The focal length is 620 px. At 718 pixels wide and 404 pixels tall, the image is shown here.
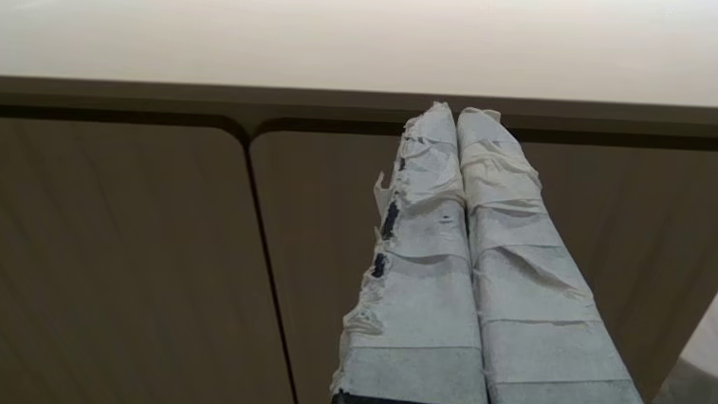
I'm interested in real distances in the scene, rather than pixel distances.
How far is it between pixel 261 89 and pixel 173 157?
0.330 ft

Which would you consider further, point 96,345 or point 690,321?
point 96,345

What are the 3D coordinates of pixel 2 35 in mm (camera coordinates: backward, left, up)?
(-485, 272, 128)

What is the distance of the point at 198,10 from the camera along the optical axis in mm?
509

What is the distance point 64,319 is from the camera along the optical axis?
662 millimetres

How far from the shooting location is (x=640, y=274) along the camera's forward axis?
534mm

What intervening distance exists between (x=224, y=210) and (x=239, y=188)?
0.031m

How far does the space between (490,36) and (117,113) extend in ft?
0.951

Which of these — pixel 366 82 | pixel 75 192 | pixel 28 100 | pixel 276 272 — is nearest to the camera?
pixel 366 82

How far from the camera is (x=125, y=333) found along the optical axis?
2.192 ft

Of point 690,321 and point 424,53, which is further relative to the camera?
point 690,321

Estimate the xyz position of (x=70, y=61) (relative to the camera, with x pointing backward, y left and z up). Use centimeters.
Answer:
(-45.7, 20.8, 10.2)

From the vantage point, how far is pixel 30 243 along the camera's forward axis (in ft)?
1.889

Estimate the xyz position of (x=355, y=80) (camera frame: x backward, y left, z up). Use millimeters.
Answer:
(-434, 2, 86)

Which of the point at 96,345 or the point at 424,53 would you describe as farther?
the point at 96,345

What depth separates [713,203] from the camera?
46.6 centimetres

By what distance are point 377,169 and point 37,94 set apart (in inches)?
10.08

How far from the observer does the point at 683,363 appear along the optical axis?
2.422ft

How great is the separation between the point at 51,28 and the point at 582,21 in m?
0.424

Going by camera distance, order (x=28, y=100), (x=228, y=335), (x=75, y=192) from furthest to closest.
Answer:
1. (x=228, y=335)
2. (x=75, y=192)
3. (x=28, y=100)

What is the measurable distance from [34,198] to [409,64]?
0.332 metres

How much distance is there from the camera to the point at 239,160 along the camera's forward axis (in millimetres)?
478

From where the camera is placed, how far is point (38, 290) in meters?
0.630
